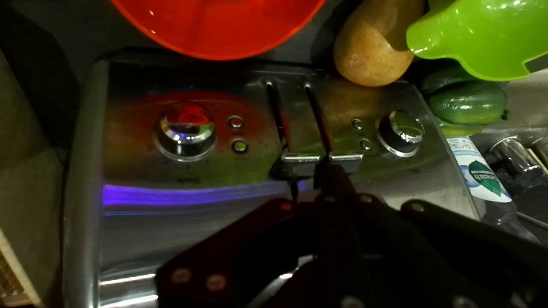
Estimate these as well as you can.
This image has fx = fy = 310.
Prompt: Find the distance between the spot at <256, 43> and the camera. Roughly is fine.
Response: 8 inches

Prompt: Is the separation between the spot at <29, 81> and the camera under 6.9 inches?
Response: No

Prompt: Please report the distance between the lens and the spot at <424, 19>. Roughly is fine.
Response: 8 inches

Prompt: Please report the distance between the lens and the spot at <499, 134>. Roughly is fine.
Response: 20 inches

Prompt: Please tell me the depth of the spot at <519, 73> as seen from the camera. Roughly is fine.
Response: 10 inches

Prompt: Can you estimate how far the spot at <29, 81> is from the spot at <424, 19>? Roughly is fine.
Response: 12 inches

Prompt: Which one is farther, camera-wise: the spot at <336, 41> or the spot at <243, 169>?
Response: The spot at <336, 41>

